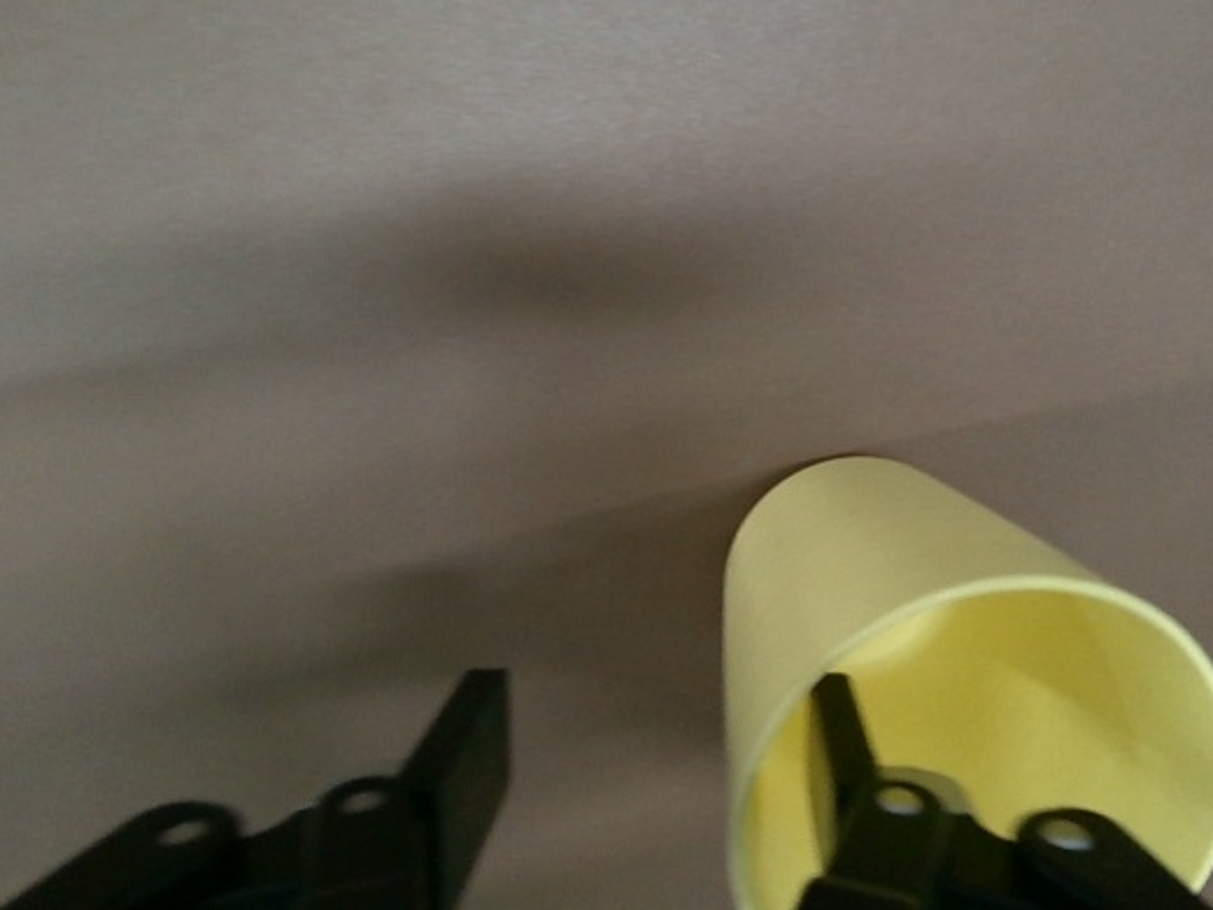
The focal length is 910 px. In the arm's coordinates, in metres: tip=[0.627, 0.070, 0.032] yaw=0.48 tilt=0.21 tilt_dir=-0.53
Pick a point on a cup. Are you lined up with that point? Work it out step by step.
Cup: at (895, 576)
Where the gripper would land: (647, 595)
Error right in the image ≈ 0.036 m
Error up in the image ≈ 0.037 m
Image right, in the arm's axes = (cos(yaw), sin(yaw)) = (cos(0.48), sin(0.48)) = (0.887, 0.462)
Image up, in the arm's axes = (-sin(yaw), cos(yaw)) = (-0.462, 0.887)
Move = error right × image right + error up × image up = 0.036 × (0.887, 0.462) + 0.037 × (-0.462, 0.887) = (0.015, 0.049) m
New position = tip + move = (0.627, 0.070) + (0.015, 0.049) = (0.642, 0.119) m
Distance to move = √(0.015² + 0.049²) = 0.051 m
Lined up (within 0.02 m)? 0.051 ≥ 0.02, so no
